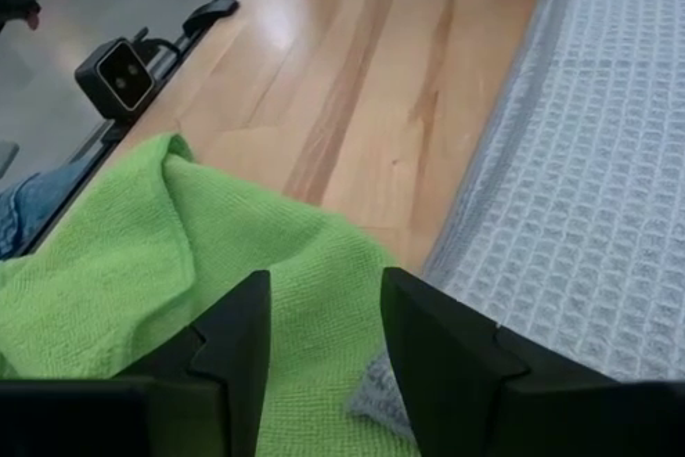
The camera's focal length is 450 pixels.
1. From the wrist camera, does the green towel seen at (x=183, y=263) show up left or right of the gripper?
left
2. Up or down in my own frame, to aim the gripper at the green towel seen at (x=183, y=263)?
down
